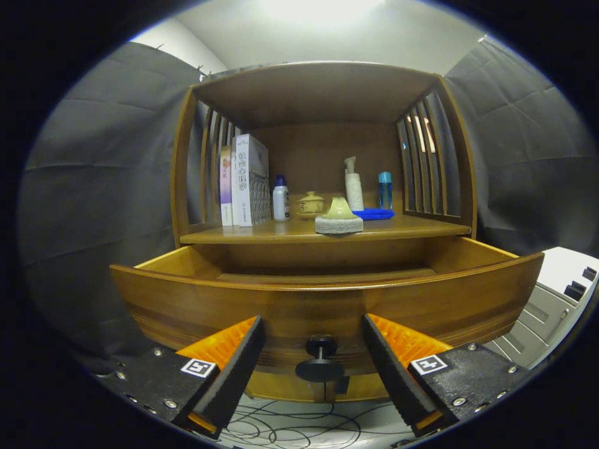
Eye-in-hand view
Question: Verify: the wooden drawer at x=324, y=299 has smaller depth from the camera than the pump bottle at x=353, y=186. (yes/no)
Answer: Yes

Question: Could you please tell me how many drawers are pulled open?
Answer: One drawer

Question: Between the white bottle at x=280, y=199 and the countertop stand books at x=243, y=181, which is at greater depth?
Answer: The white bottle

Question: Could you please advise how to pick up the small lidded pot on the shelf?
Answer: Grip it gently around the body rather than by the lid, as the lid may come off.

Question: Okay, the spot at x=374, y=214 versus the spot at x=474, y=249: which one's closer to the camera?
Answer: The spot at x=474, y=249

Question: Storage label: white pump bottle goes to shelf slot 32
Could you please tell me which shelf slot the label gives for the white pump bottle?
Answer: The label gives shelf slot 32 for the white pump bottle.

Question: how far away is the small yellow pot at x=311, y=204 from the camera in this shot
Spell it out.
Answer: Twenty-one inches

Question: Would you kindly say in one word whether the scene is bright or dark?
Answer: Bright

